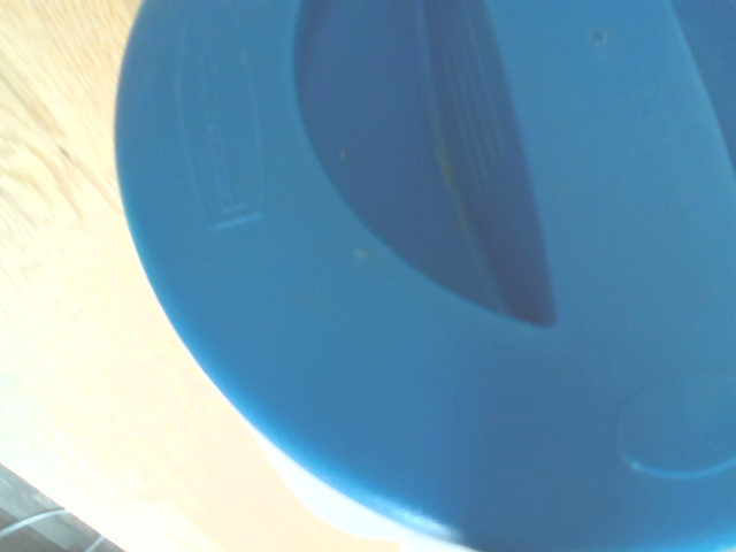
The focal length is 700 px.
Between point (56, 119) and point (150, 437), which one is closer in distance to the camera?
point (56, 119)

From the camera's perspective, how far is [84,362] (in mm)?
390

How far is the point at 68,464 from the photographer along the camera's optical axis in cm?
43.8

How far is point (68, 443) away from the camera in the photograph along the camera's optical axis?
1.401ft

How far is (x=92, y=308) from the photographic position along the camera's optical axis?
366 mm

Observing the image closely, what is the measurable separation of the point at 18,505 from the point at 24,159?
166.4 centimetres

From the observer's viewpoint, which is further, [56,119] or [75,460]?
[75,460]

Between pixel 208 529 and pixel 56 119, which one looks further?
pixel 208 529

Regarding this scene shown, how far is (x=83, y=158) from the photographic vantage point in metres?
0.311

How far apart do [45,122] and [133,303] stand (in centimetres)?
10.7

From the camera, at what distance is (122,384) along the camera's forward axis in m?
0.404

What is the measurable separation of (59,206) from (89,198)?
0.048 feet

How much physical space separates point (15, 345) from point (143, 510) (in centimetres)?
16.9

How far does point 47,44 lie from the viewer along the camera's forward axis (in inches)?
10.91

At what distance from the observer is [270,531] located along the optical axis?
527 millimetres

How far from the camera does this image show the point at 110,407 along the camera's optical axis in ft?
1.362

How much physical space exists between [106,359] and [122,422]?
0.054 m

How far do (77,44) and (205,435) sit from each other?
0.255 meters

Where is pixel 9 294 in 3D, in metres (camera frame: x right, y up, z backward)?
(-0.180, -0.013, -0.352)

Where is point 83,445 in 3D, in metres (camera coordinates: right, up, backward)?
(-0.175, -0.108, -0.430)

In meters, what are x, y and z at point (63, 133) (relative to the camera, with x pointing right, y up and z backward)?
(-0.131, 0.058, -0.302)
